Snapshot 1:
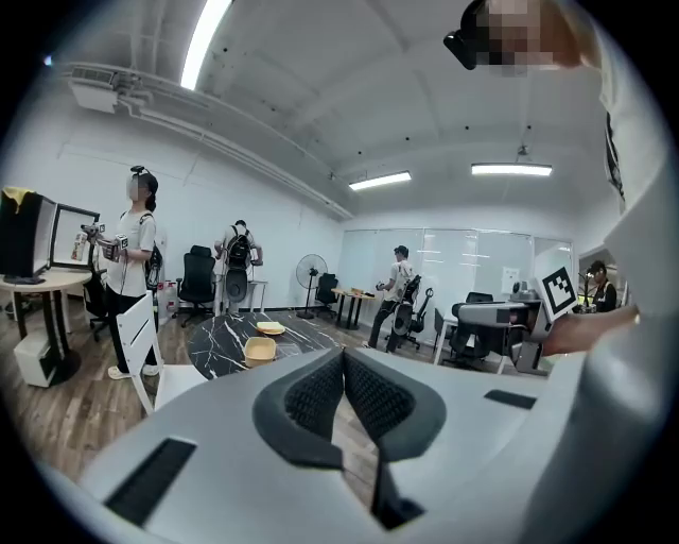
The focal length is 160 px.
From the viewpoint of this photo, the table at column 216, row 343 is 1.8 ft away.
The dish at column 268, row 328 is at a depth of 2.6 ft.
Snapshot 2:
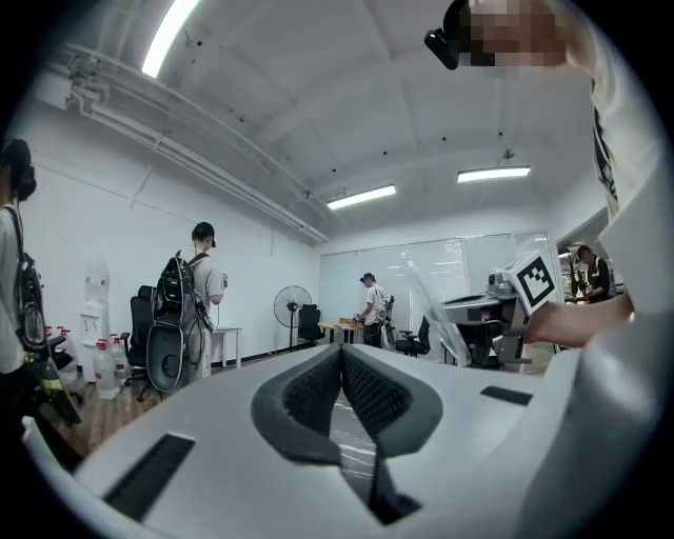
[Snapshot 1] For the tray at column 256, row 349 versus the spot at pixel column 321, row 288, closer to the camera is the tray at column 256, row 349.
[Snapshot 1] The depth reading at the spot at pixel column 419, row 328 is 8.5 ft.
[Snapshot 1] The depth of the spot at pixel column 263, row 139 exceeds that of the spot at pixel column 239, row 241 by 1.9 ft.
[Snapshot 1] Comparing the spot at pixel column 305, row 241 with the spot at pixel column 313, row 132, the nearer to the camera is the spot at pixel column 313, row 132.
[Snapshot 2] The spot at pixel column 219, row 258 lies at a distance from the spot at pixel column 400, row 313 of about 11.0 ft.
